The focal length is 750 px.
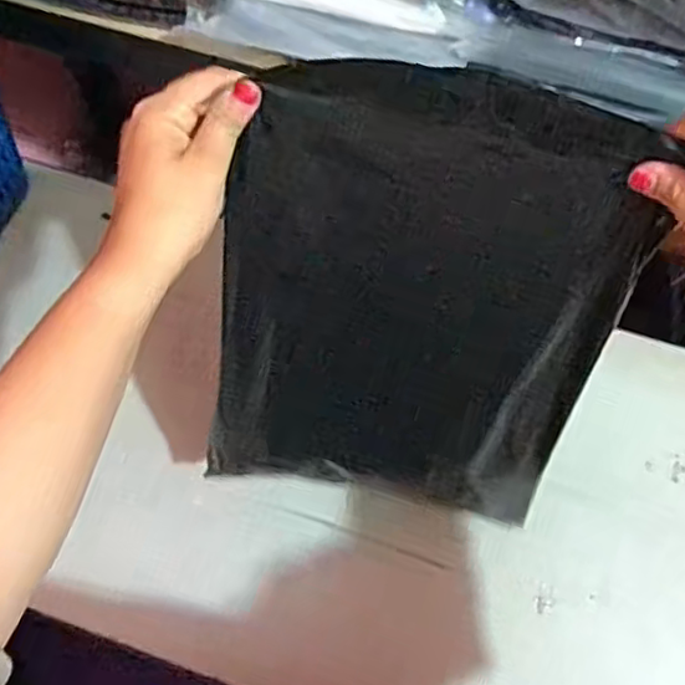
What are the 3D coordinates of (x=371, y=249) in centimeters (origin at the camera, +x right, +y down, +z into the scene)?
(1.9, -6.1, 49.2)

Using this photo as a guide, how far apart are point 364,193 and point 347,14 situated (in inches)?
11.65

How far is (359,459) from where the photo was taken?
0.60m

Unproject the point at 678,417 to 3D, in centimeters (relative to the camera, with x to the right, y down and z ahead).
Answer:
(32.1, 7.1, 71.0)

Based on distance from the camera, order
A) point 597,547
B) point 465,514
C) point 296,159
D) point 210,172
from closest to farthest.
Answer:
point 210,172 < point 296,159 < point 465,514 < point 597,547

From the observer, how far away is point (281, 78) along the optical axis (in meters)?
0.40

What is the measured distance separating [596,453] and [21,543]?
0.53m

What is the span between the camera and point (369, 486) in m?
0.62

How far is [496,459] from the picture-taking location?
1.827 ft

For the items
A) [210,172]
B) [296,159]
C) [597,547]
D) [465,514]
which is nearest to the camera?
[210,172]

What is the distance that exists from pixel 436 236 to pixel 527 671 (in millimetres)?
404

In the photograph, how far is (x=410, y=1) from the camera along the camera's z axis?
65.8cm

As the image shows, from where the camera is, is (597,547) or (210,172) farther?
(597,547)

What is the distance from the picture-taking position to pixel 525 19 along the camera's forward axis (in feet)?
2.10

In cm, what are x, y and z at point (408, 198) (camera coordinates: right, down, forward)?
(4.1, -8.9, 46.2)

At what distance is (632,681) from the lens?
25.07 inches

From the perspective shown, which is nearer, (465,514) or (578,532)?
(465,514)

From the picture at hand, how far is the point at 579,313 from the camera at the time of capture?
462 mm

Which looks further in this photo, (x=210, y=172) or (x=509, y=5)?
(x=509, y=5)

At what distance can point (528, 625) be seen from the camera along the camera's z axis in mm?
659

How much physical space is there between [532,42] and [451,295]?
0.934 ft

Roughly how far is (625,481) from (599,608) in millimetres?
120

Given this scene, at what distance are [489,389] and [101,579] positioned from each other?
14.19 inches
